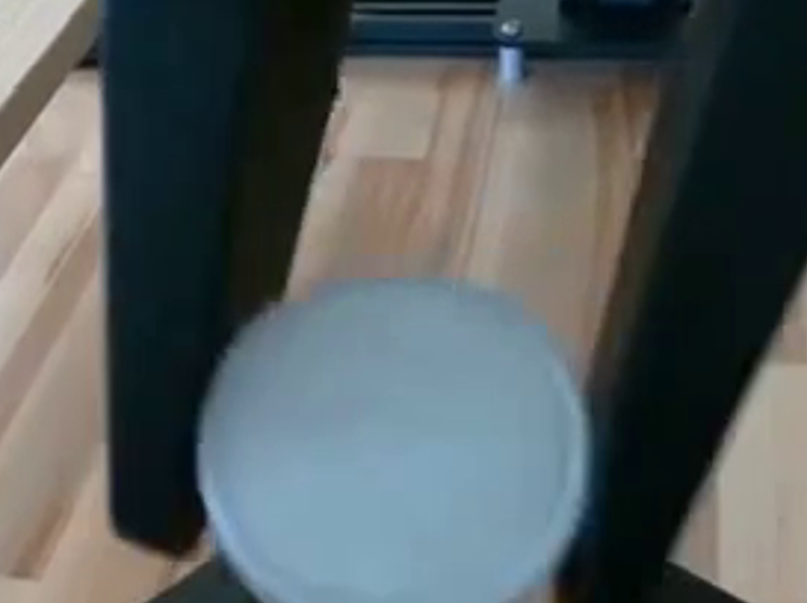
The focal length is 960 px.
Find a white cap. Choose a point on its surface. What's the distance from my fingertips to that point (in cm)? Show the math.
Where the fingertips would meet: pixel (452, 583), depth ≈ 11.0 cm
White cap: pixel (394, 421), depth ≈ 6.7 cm
Ahead = object depth - fingertip depth = 6.7 - 11.0 = -4.3 cm
Right of the fingertips ≈ -0.8 cm
Down from the fingertips ≈ -1.9 cm
Total distance = sqrt(ahead^2 + right^2 + down^2) = sqrt((-4.3)^2 + (-0.8)^2 + (-1.9)^2) = 4.8 cm
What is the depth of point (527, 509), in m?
0.065
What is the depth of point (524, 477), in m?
0.065
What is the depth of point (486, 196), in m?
0.431
